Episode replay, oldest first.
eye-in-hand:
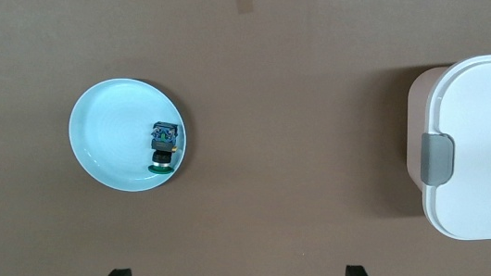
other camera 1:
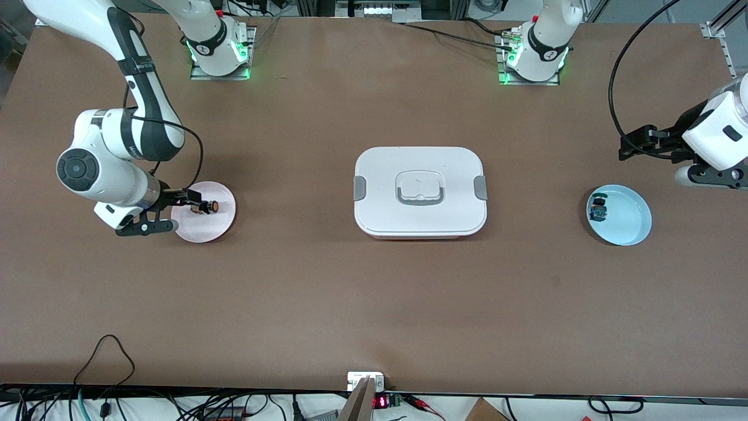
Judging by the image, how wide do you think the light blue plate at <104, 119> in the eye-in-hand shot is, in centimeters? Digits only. 18.7
